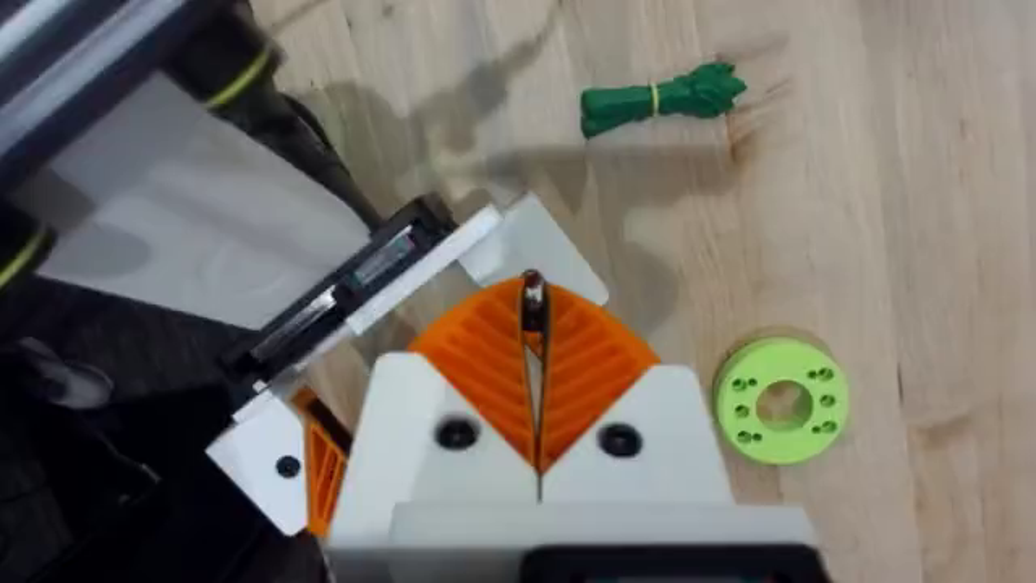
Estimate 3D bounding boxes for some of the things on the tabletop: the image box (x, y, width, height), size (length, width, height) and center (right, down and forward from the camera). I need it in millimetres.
green bundle: [581, 62, 165, 77]; [100, 31, 22]; [90, -122, 376] mm

